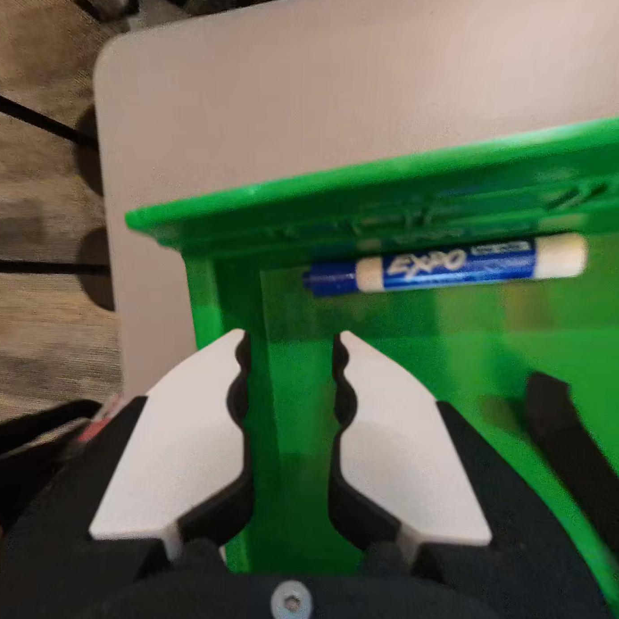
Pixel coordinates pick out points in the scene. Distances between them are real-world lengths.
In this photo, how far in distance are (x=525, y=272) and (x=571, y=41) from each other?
0.099 metres

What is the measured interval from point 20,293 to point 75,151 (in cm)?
50.8

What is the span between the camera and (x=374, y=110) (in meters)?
0.195

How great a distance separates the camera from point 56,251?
112.3cm

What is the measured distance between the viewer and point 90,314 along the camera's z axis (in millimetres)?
1109

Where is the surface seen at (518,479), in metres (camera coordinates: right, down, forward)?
(0.043, 0.036, 0.072)

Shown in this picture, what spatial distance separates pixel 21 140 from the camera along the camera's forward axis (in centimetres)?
112.4

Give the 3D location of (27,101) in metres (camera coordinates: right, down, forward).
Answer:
(-0.824, -0.592, 1.104)

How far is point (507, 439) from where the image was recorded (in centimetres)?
18.2

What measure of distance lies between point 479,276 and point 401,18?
12.7 centimetres

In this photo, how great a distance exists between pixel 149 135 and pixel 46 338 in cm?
123.6

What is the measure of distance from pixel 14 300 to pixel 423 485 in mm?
1507

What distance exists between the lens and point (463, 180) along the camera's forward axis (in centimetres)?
10.2

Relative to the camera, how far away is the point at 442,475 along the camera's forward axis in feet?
0.235

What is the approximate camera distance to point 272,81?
0.677 ft

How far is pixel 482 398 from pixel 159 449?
16.5 centimetres

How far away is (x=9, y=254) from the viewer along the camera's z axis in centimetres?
116.9

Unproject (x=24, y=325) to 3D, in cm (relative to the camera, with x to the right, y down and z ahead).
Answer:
(-96.5, 6.5, 117.7)

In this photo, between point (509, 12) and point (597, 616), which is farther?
point (509, 12)
